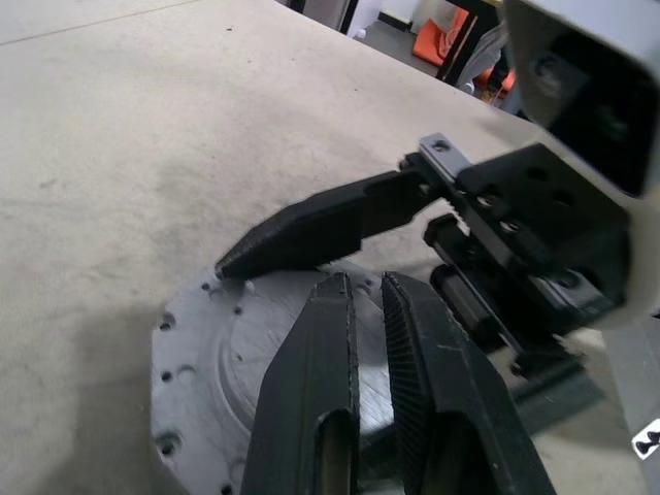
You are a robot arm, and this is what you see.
Is the spot at column 40, row 354 nearer to the camera than the spot at column 137, row 20, or the other way round?
=> The nearer one is the spot at column 40, row 354.
Estimate the true distance between the spot at column 90, row 361 and the spot at column 234, row 47. Measure in meters.
=> 0.293m or so.
Which is further into the scene, the spot at column 234, row 47 or the spot at column 592, row 327?
=> The spot at column 234, row 47, by depth.
Compared with the spot at column 90, row 361, is the spot at column 638, row 210 closer to the camera?
=> yes
Work out how far the spot at column 525, row 190 is from the camera's viewpoint. Measure in meters.
=> It's 0.117m away.
how far is it the spot at column 592, row 327 to the spot at column 40, row 354
Measure in meters.
=> It comes to 0.165m.
In three-dimensional space, how far apart are the spot at column 525, row 190 and the spot at column 137, row 20 in meters?
=> Looks like 0.331m.
